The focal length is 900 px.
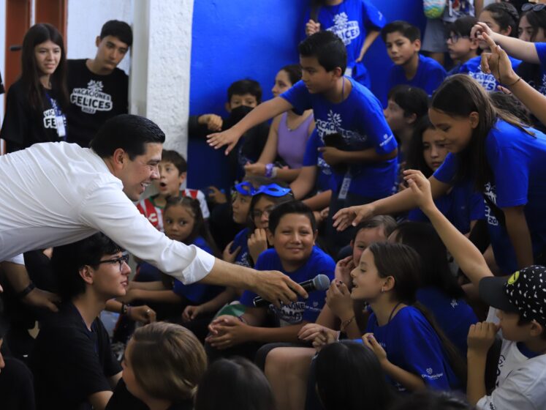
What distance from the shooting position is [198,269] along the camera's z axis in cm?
346

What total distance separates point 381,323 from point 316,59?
2.01 meters

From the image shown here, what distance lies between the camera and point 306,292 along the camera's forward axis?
11.5 ft

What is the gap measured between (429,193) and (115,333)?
271 centimetres

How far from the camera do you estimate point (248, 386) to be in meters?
2.57

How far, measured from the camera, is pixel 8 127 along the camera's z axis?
6.02 meters

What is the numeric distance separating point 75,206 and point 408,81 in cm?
380

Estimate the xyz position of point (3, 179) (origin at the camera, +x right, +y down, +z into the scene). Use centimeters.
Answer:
(-105, -10, 351)

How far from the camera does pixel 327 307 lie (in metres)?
4.22

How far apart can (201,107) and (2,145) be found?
2.94 meters

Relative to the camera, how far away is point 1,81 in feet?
20.8

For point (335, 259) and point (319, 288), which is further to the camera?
point (335, 259)

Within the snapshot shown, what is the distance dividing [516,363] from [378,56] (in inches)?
183

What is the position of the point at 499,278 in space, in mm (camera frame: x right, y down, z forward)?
(834, 270, 3324)

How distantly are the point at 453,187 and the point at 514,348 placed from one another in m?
1.34

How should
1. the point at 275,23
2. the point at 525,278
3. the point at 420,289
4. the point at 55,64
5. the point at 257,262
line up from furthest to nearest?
the point at 275,23, the point at 55,64, the point at 257,262, the point at 420,289, the point at 525,278

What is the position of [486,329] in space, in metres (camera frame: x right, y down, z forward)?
(0.78, 0.46, 3.31)

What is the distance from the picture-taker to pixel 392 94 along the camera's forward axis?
224 inches

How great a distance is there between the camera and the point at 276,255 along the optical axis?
15.2 ft

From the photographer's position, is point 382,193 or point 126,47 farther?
point 126,47

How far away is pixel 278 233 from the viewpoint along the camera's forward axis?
4.50 m

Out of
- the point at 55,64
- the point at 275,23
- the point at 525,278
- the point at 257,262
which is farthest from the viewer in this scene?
the point at 275,23
